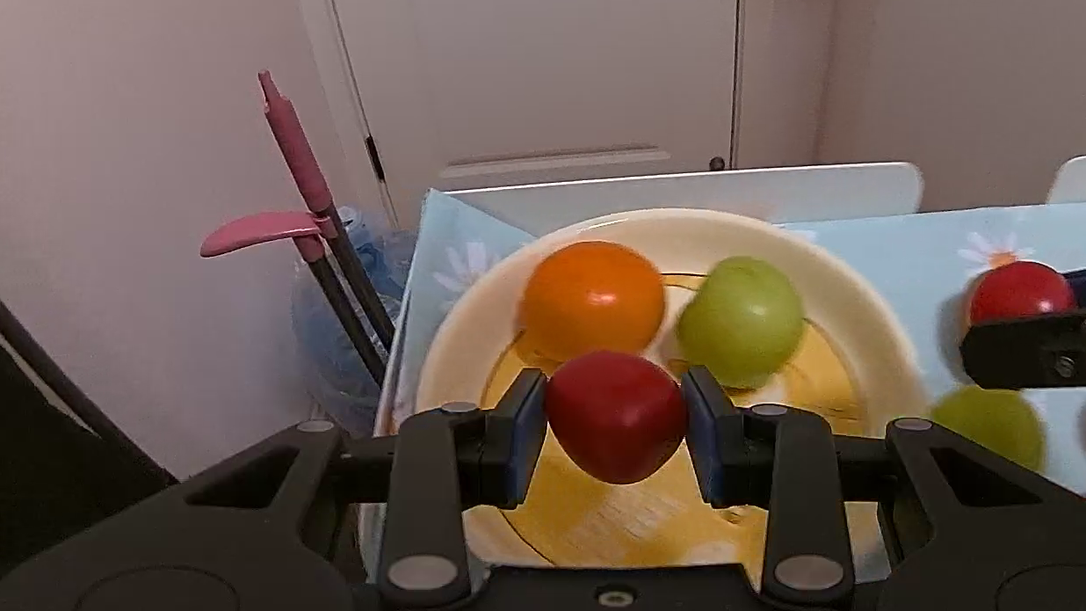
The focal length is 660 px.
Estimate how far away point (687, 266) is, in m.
0.320
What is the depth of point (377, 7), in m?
1.108
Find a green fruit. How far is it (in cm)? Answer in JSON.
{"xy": [744, 323], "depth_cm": 24.7}
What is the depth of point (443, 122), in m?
1.288
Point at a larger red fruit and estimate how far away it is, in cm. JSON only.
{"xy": [617, 414], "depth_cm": 13.4}
